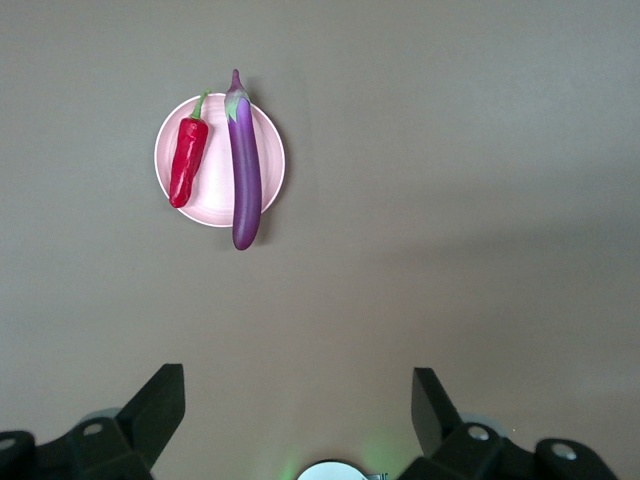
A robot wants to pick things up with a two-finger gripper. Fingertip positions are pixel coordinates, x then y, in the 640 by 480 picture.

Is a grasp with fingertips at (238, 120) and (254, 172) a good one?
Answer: No

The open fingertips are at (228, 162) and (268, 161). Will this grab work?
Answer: Yes

